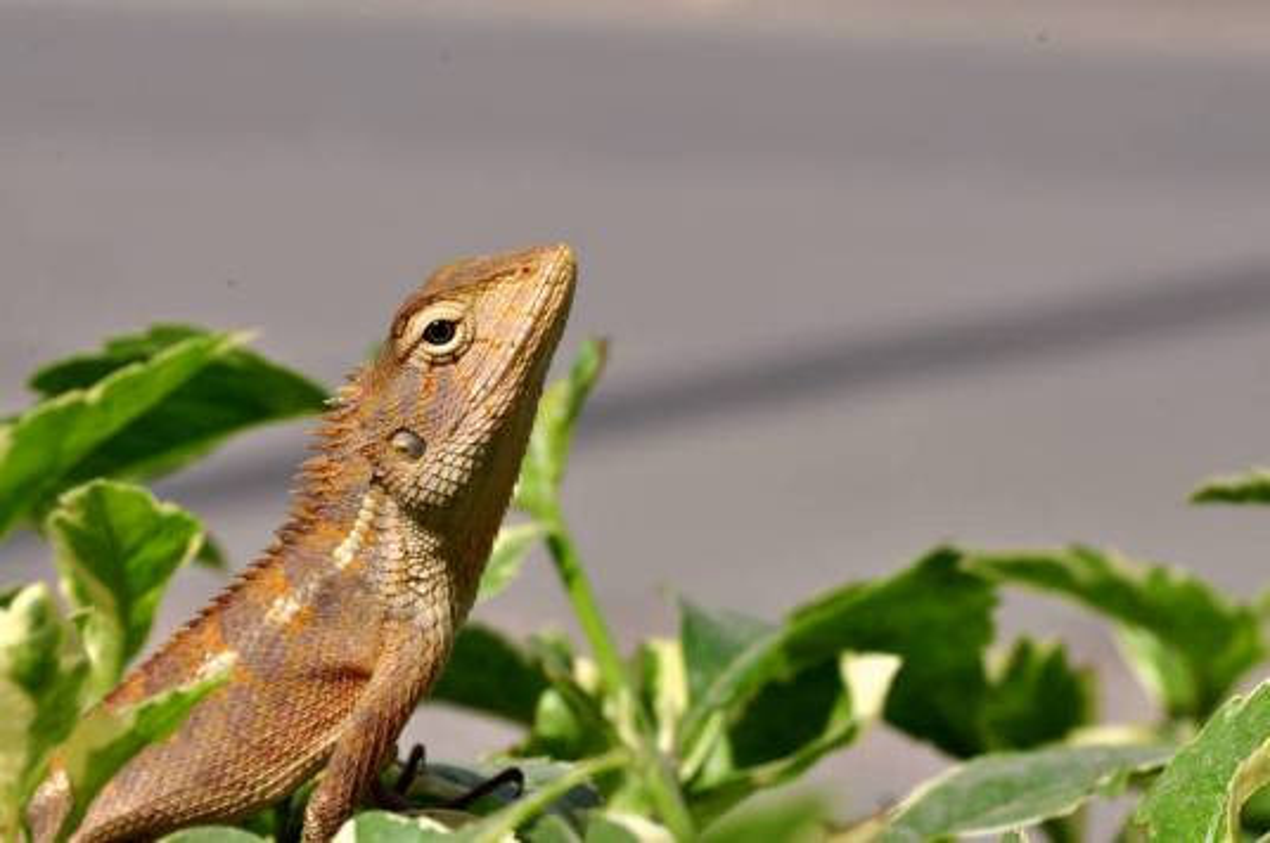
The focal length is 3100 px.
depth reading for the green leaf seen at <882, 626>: 34.4 cm.
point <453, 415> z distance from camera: 33.8 cm.
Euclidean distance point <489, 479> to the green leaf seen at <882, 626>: 4.7 cm.
